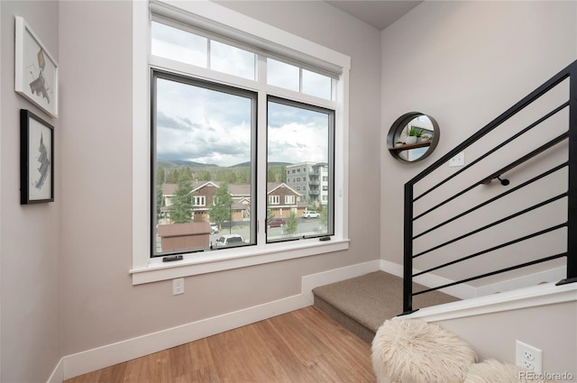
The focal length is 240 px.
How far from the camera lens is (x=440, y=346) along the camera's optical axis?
1.28 meters

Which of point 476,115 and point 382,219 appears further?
point 382,219

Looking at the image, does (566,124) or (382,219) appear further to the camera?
(382,219)

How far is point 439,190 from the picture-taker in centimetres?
233

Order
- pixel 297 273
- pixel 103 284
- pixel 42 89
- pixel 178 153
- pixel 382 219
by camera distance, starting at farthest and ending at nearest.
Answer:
pixel 382 219 → pixel 297 273 → pixel 178 153 → pixel 103 284 → pixel 42 89

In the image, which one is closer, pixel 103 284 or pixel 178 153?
pixel 103 284

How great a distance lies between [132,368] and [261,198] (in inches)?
57.9

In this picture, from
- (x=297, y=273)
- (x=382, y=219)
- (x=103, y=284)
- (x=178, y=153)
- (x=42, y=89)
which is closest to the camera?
(x=42, y=89)

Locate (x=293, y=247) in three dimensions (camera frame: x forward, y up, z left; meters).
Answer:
(2.28, -0.53, -0.05)

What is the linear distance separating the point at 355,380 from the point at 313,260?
106 cm

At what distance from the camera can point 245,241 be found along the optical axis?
2195 mm

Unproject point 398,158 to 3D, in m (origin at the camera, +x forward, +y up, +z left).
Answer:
(2.64, 0.37, -1.21)

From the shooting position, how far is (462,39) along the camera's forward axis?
86.0 inches

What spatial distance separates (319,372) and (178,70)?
231cm

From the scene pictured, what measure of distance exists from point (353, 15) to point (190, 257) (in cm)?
297

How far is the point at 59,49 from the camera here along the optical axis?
1.45 meters

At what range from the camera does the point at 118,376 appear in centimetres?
149

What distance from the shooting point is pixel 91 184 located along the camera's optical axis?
1.52 m

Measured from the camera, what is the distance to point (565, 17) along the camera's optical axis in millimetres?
1639

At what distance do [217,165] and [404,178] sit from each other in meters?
1.97

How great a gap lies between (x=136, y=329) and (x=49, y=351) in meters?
0.43

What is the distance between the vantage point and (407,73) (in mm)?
2623

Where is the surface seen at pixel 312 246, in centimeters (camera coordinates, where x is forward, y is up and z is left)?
(237, -55, -24)
